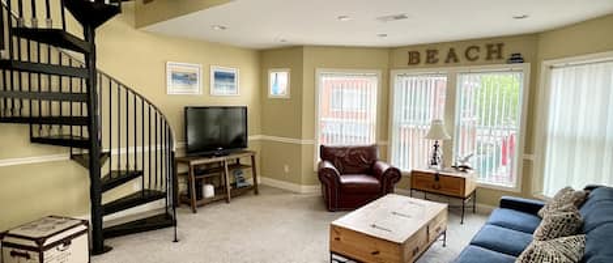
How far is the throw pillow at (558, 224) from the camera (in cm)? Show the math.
Endpoints: (534, 230), (582, 221)
Physical span ≈ 32.1 cm
Span in pixels = √((582 - 534)² + (230 - 221)²) = 49 px
Focal length ≈ 350 px
Depth = focal length · physical span / span in pixels = 350 · 32.1 / 49 = 229.3 cm
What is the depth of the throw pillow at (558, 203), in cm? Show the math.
Endpoints: (537, 212), (586, 197)
Physical span ≈ 41.7 cm
Span in pixels = √((586 - 537)² + (212 - 197)²) = 51 px
Depth = focal length · physical span / span in pixels = 350 · 41.7 / 51 = 286.2 cm
